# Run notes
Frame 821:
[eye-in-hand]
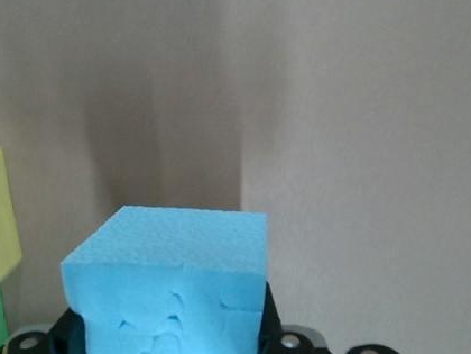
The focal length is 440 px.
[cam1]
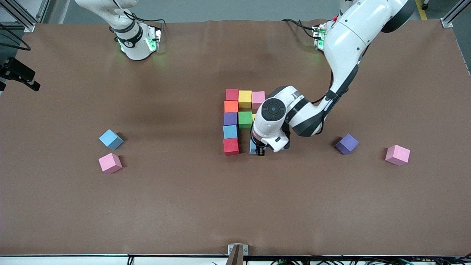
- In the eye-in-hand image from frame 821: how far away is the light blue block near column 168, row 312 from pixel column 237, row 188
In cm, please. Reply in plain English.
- Approximately 10.0 cm.
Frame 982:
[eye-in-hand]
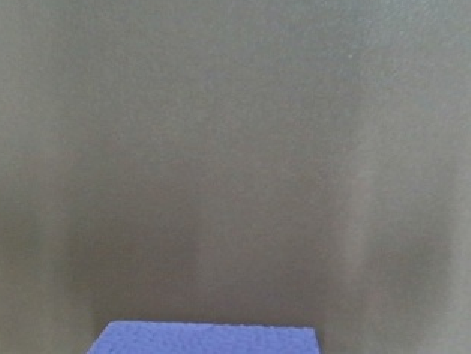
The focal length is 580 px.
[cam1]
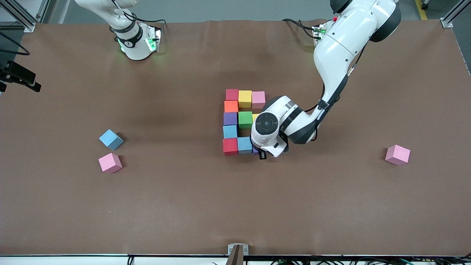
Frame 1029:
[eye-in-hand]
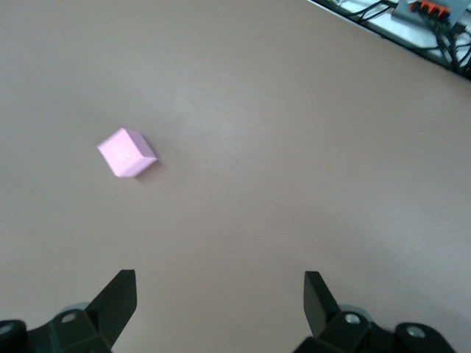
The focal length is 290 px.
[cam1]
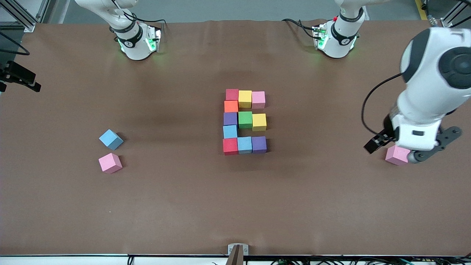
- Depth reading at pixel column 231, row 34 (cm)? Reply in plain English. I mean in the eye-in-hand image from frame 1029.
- It's roughly 52.3 cm from the lens.
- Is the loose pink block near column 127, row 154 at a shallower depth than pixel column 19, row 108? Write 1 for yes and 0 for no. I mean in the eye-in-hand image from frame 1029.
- 1
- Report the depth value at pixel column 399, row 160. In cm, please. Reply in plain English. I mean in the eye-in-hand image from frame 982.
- 16.5 cm or so.
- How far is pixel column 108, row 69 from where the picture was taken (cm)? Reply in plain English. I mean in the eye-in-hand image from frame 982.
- About 17.4 cm from the camera.
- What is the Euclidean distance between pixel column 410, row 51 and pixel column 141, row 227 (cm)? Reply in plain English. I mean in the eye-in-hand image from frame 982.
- It's about 9.1 cm.
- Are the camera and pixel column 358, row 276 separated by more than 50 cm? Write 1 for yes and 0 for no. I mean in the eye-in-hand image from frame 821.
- 0
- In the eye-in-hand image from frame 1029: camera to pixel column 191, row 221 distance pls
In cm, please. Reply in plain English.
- Roughly 54.2 cm from the viewpoint.
